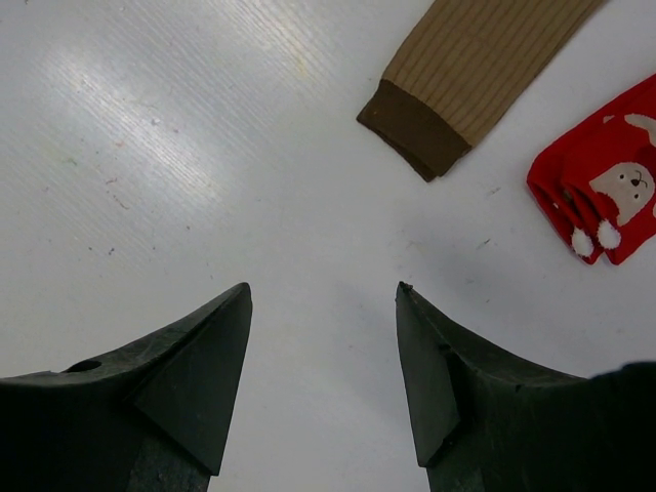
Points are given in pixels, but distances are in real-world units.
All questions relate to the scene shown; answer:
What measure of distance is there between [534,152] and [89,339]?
0.357m

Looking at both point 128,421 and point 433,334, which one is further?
point 433,334

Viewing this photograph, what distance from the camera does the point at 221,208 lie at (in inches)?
11.22

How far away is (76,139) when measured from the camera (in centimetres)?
27.9

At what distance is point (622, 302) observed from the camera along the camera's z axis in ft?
0.938

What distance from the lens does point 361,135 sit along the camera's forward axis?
0.268 m

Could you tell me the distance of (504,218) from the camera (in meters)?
0.276

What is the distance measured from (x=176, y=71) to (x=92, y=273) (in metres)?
0.162

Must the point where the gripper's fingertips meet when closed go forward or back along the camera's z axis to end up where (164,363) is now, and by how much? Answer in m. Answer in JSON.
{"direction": "back", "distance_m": 0.070}

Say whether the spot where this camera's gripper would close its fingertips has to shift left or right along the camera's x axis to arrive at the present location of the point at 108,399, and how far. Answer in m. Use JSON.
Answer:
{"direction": "left", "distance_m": 0.028}

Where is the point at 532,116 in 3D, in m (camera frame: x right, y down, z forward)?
(0.127, -0.083, 0.260)

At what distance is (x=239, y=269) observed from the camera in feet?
0.967

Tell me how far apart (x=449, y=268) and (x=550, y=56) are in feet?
0.486

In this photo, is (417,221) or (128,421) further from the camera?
(417,221)

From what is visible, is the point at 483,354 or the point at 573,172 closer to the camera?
the point at 483,354

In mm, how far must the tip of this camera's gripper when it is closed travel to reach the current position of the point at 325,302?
151

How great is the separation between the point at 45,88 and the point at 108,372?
28.6 cm

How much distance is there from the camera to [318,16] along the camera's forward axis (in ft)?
0.829

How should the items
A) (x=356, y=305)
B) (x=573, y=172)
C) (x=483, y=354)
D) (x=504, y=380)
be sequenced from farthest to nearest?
(x=356, y=305) > (x=573, y=172) > (x=483, y=354) > (x=504, y=380)

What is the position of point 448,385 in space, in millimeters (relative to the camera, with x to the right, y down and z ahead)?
(22, 27, 78)

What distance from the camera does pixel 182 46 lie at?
0.857 feet

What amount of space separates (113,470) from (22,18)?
319 millimetres

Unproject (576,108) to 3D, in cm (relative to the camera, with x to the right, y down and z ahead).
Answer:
(15.5, -8.7, 25.7)

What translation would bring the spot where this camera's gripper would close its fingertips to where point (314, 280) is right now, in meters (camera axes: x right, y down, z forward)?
(-0.011, 0.008, 0.145)

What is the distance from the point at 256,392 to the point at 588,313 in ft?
0.842

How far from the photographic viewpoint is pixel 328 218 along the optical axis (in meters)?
0.283

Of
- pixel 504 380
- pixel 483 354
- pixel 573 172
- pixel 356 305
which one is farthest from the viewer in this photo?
pixel 356 305
